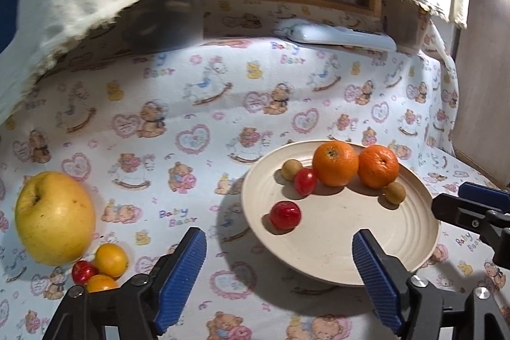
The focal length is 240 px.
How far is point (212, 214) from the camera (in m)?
0.225
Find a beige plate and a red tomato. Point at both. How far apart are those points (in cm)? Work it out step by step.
Beige plate: at (316, 248), depth ≈ 19.4 cm
Red tomato: at (286, 214), depth ≈ 20.1 cm
Gap in the image plane ≈ 3.8 cm
Depth gap = 20.1 - 19.4 = 0.7 cm
Total distance = sqrt(gap in the image plane^2 + depth gap^2) = sqrt(3.8^2 + 0.7^2) = 3.9 cm
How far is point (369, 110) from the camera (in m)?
0.324
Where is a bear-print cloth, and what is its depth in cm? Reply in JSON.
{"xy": [161, 136], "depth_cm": 21.4}
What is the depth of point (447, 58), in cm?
32.6
